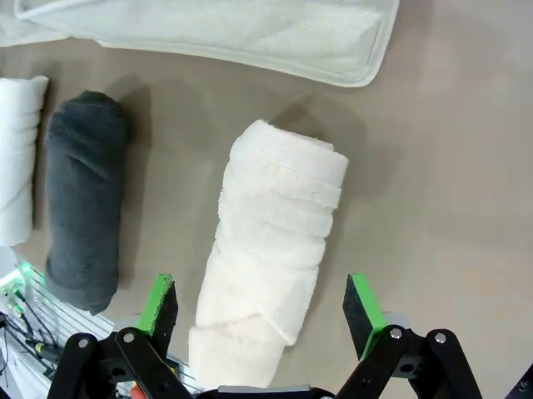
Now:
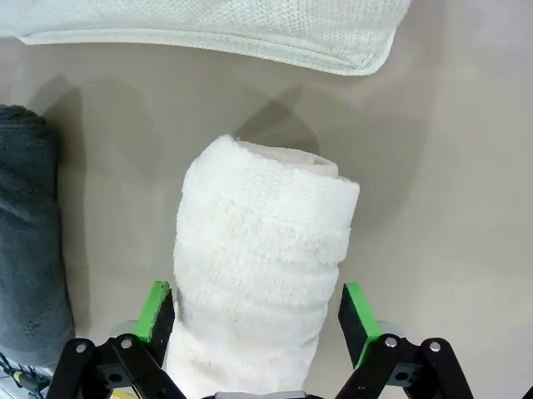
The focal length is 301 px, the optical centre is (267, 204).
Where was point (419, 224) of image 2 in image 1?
[402, 201]
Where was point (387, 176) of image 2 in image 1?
[376, 161]
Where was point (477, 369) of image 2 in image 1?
hidden
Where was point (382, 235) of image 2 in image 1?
[373, 207]
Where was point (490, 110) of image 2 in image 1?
[462, 113]
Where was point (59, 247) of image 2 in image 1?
[120, 205]
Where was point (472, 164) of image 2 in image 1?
[446, 155]
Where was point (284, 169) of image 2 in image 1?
[293, 139]
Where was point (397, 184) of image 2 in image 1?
[384, 168]
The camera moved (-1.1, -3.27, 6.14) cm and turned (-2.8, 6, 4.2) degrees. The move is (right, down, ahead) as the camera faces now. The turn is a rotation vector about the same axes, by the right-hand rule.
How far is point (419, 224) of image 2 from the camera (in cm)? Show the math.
In image 1: (402, 201)
Lens distortion: too large to triangulate
Depth by eye ~ 16.6 cm
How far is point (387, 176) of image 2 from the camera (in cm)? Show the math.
In image 1: (376, 161)
Lens distortion: too large to triangulate
Depth by eye ~ 16.1 cm
